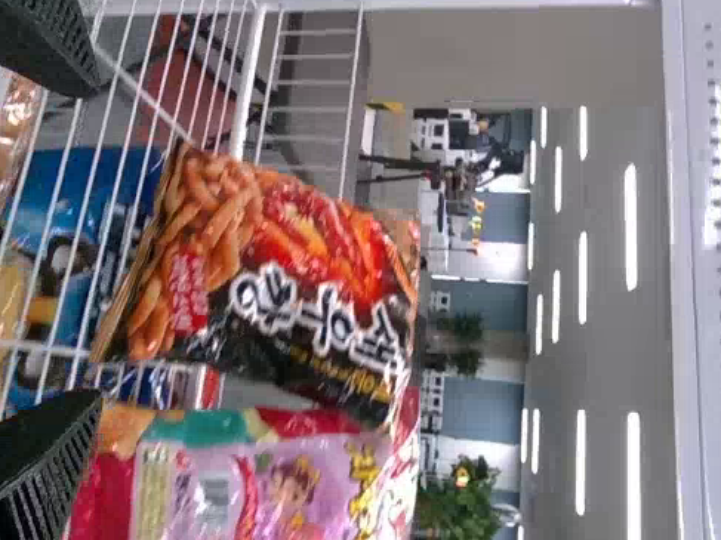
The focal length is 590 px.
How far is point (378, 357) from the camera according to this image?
39.3 centimetres

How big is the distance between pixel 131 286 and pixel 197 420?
91 millimetres

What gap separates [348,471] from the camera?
1.254 feet

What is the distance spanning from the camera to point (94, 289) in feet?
1.376

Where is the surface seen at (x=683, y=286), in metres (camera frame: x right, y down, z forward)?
(0.216, 0.011, 0.401)

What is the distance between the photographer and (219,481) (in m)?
0.335

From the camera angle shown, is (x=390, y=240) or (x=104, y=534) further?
(x=390, y=240)

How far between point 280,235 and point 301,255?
1.8 centimetres

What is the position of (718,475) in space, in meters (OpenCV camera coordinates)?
(0.219, 0.126, 0.373)

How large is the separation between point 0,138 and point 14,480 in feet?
1.191

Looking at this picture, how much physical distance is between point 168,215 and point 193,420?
128 millimetres

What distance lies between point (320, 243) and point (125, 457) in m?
0.173

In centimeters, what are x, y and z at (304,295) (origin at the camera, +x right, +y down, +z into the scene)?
(-3.6, 1.6, 37.4)

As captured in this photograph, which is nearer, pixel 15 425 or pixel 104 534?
pixel 15 425

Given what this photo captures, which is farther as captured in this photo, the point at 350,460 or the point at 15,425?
the point at 350,460

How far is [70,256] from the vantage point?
1.370ft

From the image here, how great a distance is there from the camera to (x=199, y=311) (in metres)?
0.340

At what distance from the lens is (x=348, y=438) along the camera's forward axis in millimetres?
393

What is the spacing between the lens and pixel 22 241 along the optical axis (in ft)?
1.342

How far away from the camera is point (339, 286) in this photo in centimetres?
38.7

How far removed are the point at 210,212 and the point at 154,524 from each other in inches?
7.18

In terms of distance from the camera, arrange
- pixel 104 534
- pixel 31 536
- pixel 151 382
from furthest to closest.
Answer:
pixel 151 382
pixel 104 534
pixel 31 536

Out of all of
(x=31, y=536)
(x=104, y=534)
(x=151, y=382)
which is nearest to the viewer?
(x=31, y=536)
